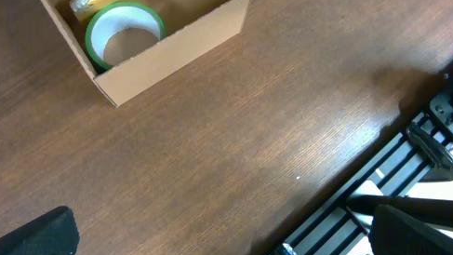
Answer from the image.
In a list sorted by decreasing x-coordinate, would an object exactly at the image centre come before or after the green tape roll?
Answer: before
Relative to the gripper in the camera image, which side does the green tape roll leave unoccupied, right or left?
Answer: right
